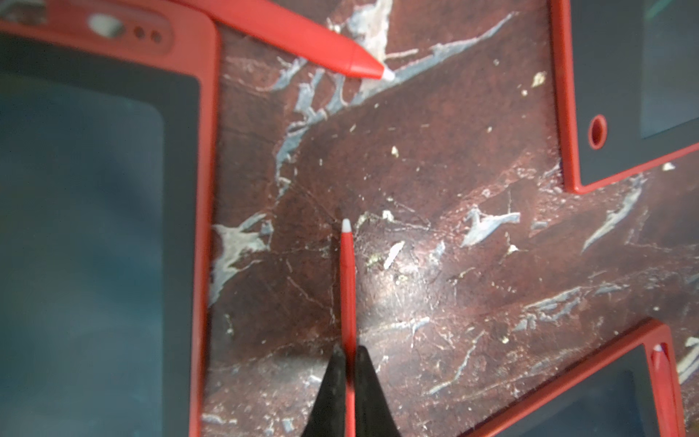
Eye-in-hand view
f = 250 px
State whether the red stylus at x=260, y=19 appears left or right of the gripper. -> Left
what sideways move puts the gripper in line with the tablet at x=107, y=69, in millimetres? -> 64 mm left
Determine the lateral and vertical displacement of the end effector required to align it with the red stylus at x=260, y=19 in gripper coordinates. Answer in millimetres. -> 24 mm left / 103 mm up
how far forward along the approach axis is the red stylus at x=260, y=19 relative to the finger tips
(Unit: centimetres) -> Around 2.1 cm
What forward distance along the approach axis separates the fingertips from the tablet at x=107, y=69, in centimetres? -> Around 1.2 cm
